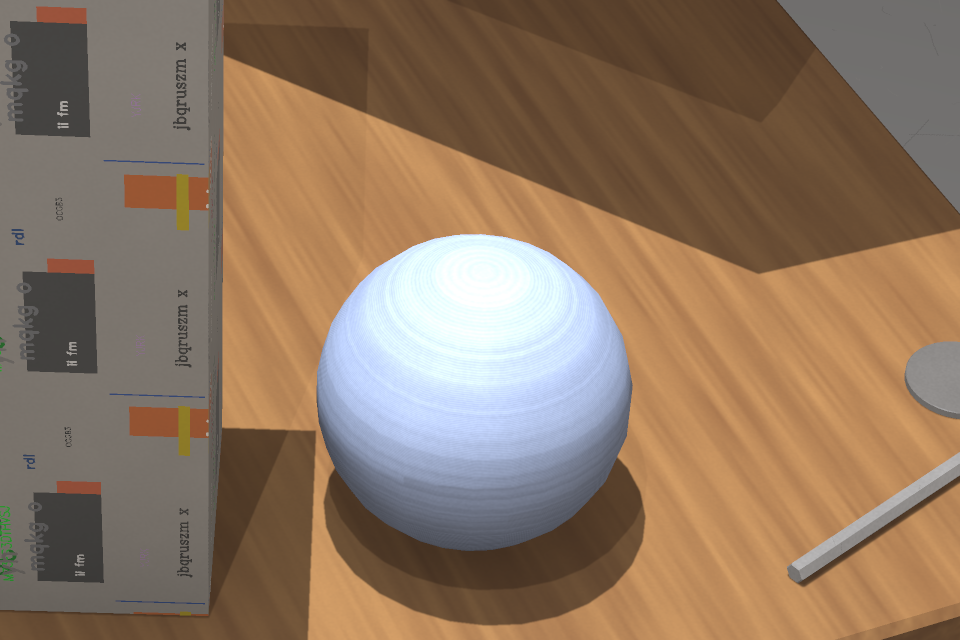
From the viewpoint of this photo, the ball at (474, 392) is 63.9 cm away.
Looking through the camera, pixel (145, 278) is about 60.3 cm away.
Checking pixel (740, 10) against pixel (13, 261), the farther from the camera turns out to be pixel (740, 10).
